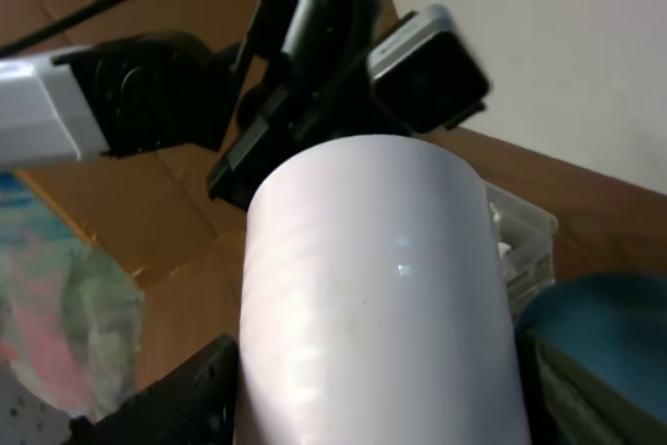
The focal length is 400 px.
the dark blue bowl at <646, 346> from gripper fingertips	0.405 m
